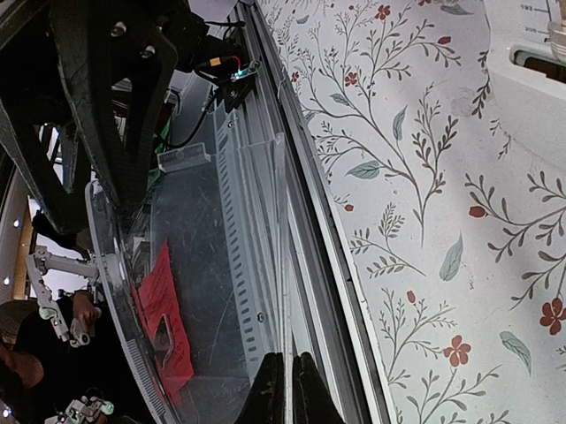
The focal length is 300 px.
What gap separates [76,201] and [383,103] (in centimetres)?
22.1

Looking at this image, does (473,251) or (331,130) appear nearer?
(473,251)

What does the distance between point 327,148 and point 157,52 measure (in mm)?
185

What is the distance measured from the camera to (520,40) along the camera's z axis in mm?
84

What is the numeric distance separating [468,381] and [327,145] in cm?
22.0

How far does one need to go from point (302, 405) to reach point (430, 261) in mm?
146

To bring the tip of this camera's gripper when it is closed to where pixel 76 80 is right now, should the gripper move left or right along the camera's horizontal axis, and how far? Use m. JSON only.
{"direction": "left", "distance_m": 0.067}

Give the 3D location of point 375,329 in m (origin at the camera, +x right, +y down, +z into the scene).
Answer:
(0.066, 0.086, 0.199)

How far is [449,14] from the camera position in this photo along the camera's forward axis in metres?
0.178

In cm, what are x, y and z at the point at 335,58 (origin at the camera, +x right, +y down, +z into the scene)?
(5.2, -15.4, 27.6)

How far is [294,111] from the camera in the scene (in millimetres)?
317

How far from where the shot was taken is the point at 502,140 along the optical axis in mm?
147

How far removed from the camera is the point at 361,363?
203 mm

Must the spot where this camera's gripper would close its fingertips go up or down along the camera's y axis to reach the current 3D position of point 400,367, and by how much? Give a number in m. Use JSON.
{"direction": "down", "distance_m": 0.056}

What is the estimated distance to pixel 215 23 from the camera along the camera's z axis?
51.3 cm

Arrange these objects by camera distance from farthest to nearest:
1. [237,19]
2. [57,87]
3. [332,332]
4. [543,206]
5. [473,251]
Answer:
[237,19]
[332,332]
[473,251]
[543,206]
[57,87]

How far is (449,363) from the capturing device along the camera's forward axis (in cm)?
15.1

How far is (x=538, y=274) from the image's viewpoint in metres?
0.121

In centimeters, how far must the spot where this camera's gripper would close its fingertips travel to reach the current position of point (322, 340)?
15.8

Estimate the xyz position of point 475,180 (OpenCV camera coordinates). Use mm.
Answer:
(118, -18, 160)

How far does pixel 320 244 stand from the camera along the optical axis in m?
0.260

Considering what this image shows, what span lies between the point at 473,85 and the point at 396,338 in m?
0.181

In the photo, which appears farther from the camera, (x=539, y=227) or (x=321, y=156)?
(x=321, y=156)

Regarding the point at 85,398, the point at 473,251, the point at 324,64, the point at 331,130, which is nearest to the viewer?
the point at 473,251

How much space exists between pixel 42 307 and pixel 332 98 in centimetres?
80.3

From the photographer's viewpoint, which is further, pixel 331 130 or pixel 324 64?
pixel 324 64

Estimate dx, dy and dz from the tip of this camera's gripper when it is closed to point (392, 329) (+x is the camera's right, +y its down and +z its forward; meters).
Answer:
(0.073, 0.031, 0.095)
